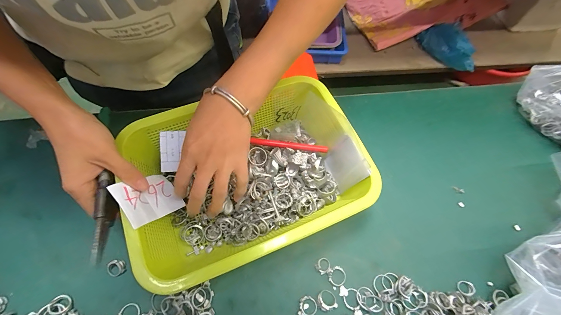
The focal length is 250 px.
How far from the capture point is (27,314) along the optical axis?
26.9 cm

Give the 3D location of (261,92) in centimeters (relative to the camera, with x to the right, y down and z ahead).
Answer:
(-2.1, -7.3, 27.8)

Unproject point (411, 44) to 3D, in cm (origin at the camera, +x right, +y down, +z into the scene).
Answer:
(64.0, -55.1, 122.0)

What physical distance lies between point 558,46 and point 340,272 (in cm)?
167.0

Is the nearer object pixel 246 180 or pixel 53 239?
pixel 246 180

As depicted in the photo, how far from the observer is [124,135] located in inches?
11.15

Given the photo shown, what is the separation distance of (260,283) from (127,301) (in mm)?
152

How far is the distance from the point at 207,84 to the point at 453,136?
0.427m

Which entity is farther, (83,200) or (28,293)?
(28,293)

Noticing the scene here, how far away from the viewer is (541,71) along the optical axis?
40.4cm

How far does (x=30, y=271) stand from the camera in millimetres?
293

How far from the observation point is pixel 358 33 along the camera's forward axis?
1227 mm

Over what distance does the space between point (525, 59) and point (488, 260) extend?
1396 mm

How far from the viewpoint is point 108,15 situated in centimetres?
21.0

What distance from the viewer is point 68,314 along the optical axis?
27.1 centimetres

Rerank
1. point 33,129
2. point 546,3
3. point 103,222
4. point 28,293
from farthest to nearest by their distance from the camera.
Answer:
point 546,3, point 33,129, point 28,293, point 103,222

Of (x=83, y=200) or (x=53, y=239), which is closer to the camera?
(x=83, y=200)

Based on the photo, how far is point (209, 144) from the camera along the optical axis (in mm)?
258

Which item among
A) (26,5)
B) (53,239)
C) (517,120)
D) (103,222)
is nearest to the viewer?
(26,5)

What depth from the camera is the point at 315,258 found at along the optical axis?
1.018ft

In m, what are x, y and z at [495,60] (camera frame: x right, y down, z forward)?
(1.049, -0.473, 1.217)

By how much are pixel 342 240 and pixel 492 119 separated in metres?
0.331

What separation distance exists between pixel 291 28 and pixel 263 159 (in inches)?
6.66
